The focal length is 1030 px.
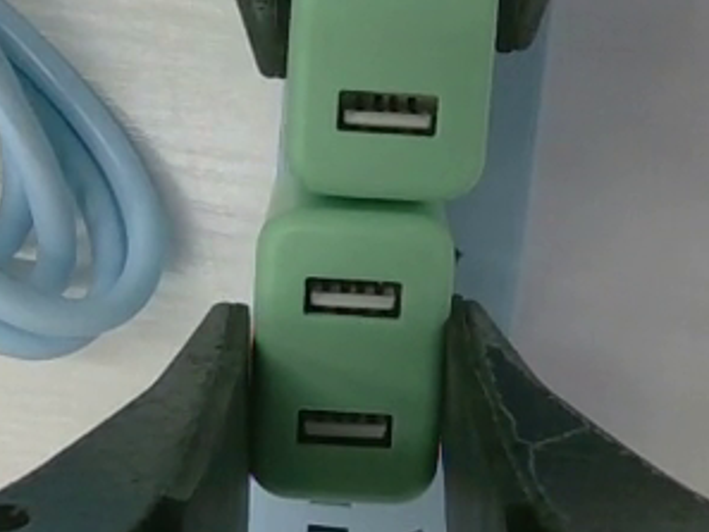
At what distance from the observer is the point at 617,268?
20.6cm

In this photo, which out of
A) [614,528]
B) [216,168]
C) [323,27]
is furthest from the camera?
[216,168]

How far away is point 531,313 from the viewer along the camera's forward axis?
0.209 m

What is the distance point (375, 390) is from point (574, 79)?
9.1cm

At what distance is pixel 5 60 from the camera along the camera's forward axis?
0.193 meters

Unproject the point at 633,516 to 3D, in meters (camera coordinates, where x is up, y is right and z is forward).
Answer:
(-0.018, 0.020, 0.075)

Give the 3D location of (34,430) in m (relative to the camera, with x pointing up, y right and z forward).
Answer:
(-0.034, -0.066, 0.217)

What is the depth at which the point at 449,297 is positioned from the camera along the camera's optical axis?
0.432ft

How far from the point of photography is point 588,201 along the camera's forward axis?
0.203 meters

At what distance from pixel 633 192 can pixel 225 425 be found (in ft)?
0.408

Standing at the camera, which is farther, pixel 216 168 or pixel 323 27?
pixel 216 168

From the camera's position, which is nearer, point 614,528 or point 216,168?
point 614,528

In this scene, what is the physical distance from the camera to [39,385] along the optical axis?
21.5cm

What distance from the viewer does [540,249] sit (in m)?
0.206

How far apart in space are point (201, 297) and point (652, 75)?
99 mm

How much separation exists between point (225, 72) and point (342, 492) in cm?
9.4

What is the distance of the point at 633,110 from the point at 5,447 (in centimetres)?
14.5

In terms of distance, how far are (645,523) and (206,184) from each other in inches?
5.67

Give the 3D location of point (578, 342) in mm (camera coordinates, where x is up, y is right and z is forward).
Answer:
(-15, 46, 210)

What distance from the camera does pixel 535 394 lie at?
0.346 ft

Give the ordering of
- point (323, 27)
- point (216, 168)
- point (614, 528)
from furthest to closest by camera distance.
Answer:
point (216, 168), point (323, 27), point (614, 528)

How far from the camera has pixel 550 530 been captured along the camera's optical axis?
70mm

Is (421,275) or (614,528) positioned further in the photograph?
(421,275)
